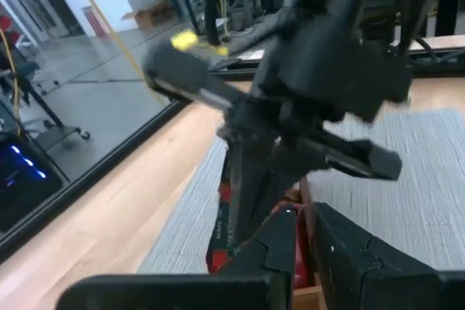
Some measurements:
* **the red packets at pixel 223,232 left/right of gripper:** left
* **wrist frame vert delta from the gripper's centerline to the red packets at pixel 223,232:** 0.064 metres down
